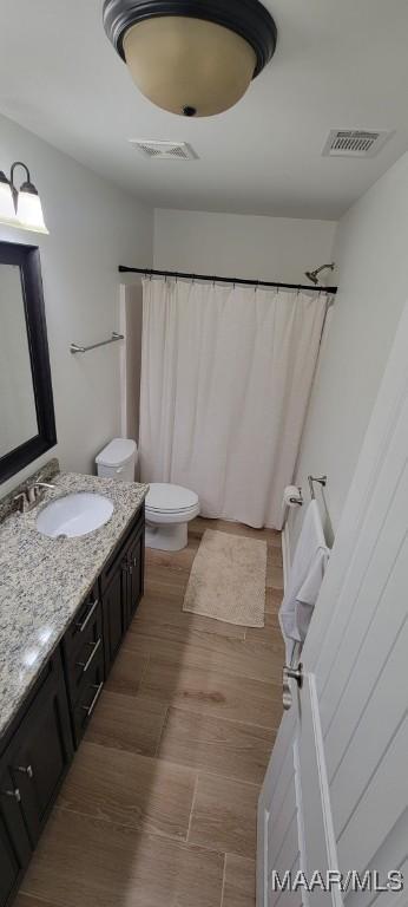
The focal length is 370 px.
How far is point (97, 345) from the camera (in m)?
2.129
